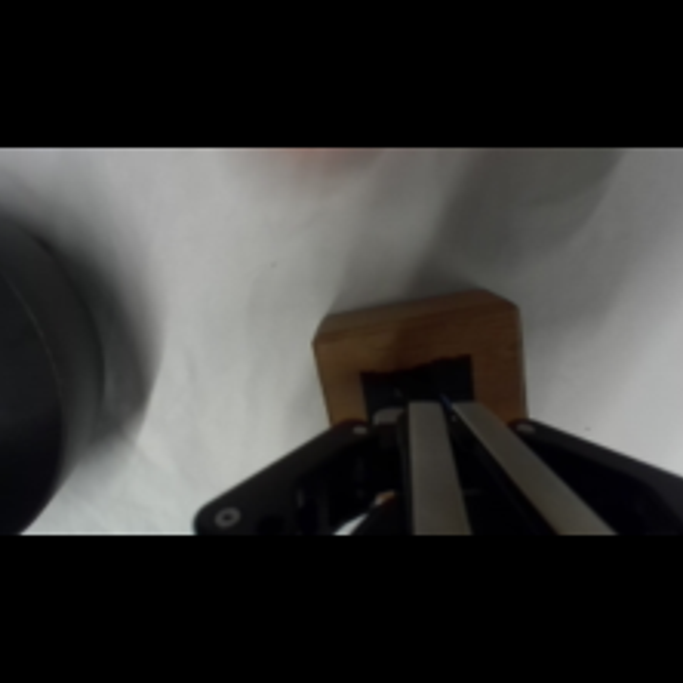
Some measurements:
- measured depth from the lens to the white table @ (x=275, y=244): 17.8 cm
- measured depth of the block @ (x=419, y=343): 14.4 cm
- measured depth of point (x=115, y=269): 18.5 cm
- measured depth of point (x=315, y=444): 10.4 cm
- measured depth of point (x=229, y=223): 17.6 cm
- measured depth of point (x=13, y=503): 17.7 cm
